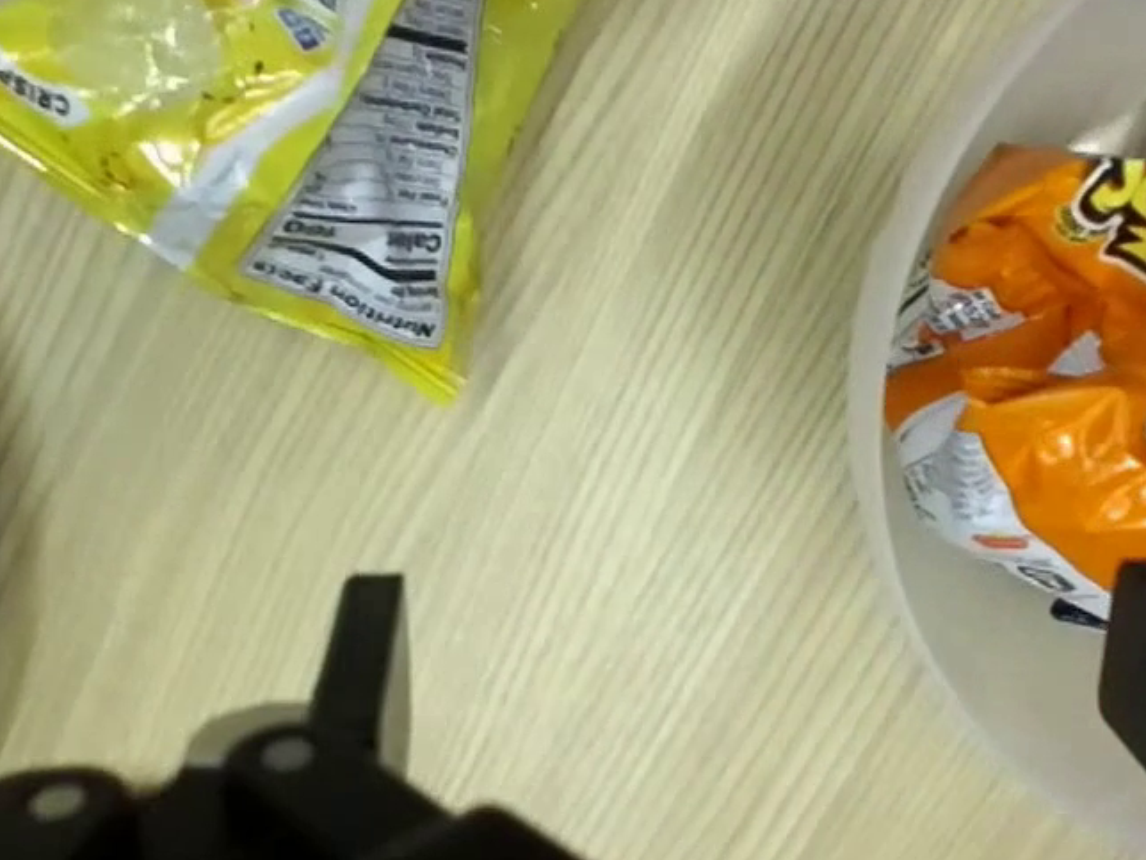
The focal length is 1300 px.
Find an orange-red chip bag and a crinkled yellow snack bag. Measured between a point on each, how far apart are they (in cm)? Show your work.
Orange-red chip bag: pixel (1075, 399), depth: about 23.4 cm
Crinkled yellow snack bag: pixel (166, 70), depth: about 25.7 cm
Difference in the image plane: about 18.2 cm
Depth difference = 25.7 - 23.4 = 2.3 cm
Total distance = sqrt(difference in the image plane^2 + depth difference^2) = sqrt(18.2^2 + 2.3^2) = 18.3 cm
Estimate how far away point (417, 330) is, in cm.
29.1
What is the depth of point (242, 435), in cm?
32.5
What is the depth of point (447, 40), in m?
0.265
